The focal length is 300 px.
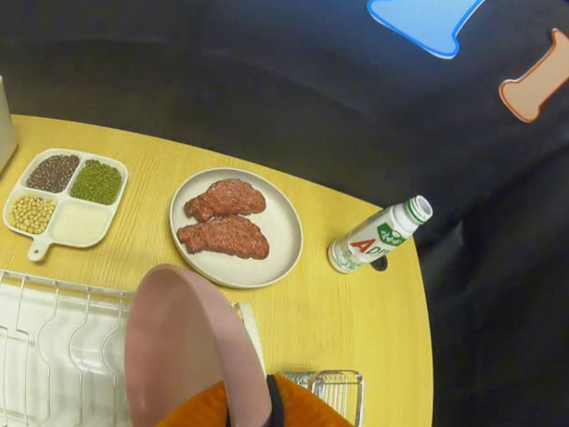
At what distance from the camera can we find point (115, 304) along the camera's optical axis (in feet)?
0.95

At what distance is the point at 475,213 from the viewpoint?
0.76 meters

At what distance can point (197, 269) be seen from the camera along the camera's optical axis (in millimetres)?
367

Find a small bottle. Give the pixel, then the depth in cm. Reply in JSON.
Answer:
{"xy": [378, 236], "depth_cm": 40.9}

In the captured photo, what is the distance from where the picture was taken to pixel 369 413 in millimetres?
356

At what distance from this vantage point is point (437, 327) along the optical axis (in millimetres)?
795

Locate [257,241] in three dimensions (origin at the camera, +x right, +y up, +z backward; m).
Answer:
(-0.038, -0.046, -0.429)

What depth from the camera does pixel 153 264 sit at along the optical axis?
1.150 ft

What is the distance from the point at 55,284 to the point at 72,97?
0.37m

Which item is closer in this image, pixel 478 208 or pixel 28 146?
pixel 28 146

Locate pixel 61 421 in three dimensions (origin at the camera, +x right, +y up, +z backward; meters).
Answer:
(-0.230, -0.238, -0.175)

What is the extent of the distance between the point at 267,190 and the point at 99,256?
0.925ft

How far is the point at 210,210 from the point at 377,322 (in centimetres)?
34.2

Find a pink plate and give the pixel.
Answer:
(181,350)

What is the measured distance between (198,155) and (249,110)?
126mm

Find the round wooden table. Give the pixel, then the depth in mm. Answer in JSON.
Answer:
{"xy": [320, 322], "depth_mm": 415}

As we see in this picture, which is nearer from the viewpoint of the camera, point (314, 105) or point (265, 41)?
point (265, 41)

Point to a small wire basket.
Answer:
(334, 389)

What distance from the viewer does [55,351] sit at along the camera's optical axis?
0.22 meters

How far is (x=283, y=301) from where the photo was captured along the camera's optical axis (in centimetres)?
41.0

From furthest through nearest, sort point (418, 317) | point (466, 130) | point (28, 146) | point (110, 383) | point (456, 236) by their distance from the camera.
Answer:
point (456, 236) > point (418, 317) > point (466, 130) > point (28, 146) > point (110, 383)
